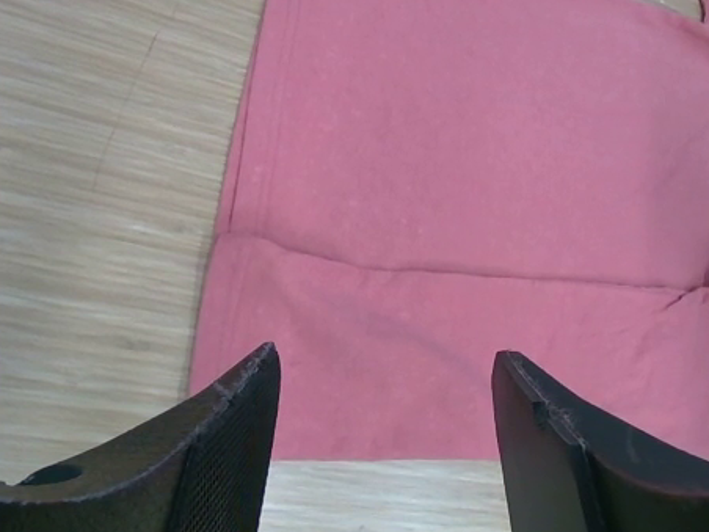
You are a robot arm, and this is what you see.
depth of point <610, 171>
The image puts point <610, 171> at a depth of 458 mm.

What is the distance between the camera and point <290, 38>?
The image puts point <290, 38> at a depth of 398 mm.

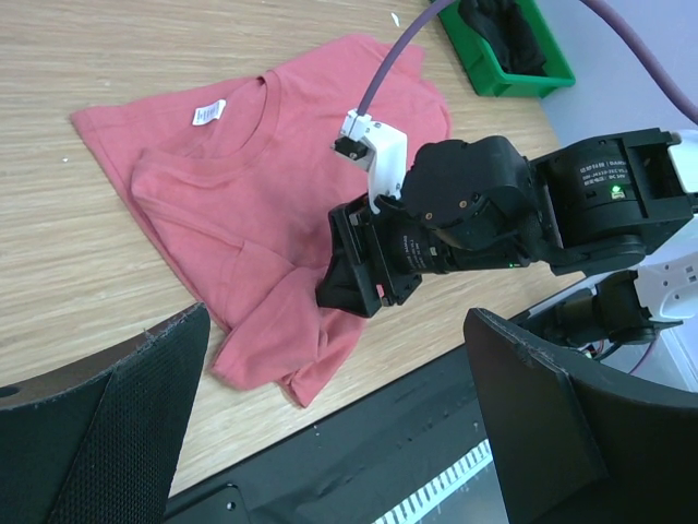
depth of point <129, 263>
The image puts point <129, 263> at a depth of 371 mm.

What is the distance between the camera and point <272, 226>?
The image puts point <272, 226> at a depth of 450 mm.

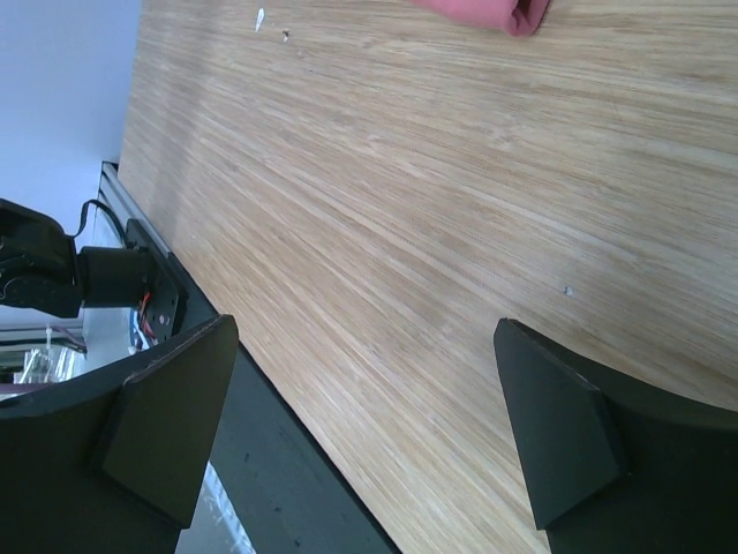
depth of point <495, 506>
The image puts point <495, 506> at a depth of 175 mm.

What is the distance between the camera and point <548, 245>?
The image puts point <548, 245> at a depth of 162 mm.

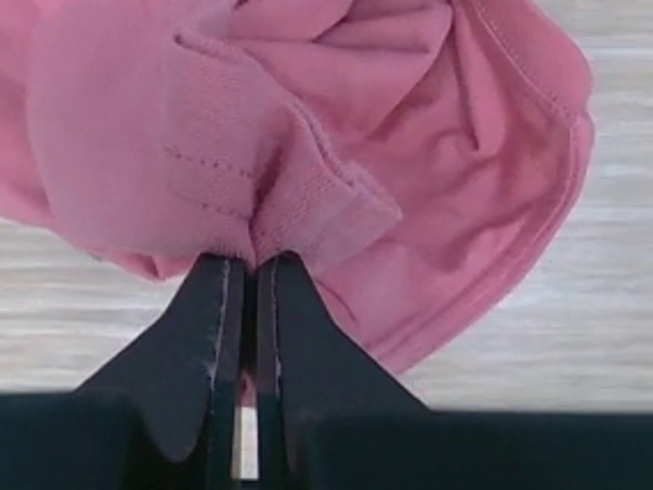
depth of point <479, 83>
The image puts point <479, 83> at a depth of 328 mm.

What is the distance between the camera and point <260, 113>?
The image puts point <260, 113> at a depth of 152 mm.

